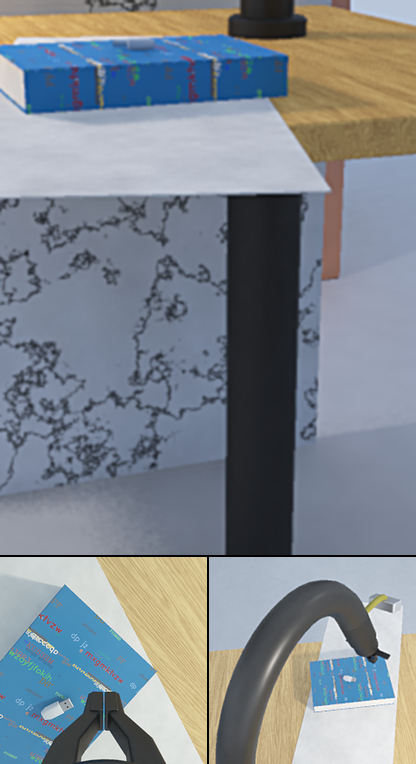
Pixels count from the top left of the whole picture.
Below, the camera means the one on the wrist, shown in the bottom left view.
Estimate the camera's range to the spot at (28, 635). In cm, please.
about 17.3 cm
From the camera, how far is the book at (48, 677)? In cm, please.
about 18.8 cm
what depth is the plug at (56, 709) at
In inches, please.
about 7.5 in
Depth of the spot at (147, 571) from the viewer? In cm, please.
about 21.3 cm
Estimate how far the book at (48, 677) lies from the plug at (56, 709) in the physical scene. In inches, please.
about 1.4 in
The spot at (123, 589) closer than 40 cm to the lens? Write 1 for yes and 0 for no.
1
